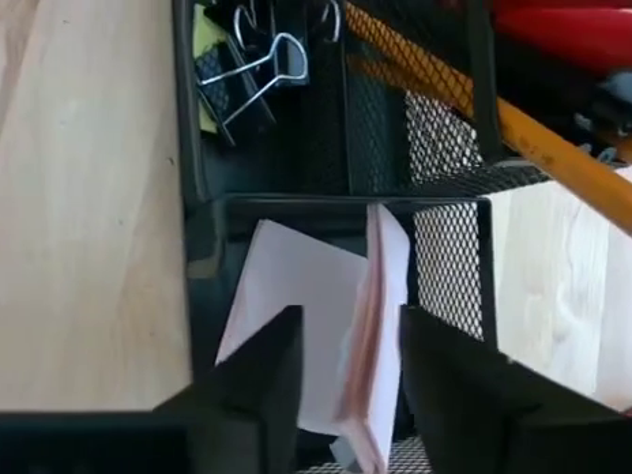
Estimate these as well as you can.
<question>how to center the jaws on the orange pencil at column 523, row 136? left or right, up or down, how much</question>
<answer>Right by 38 millimeters, up by 44 millimeters</answer>
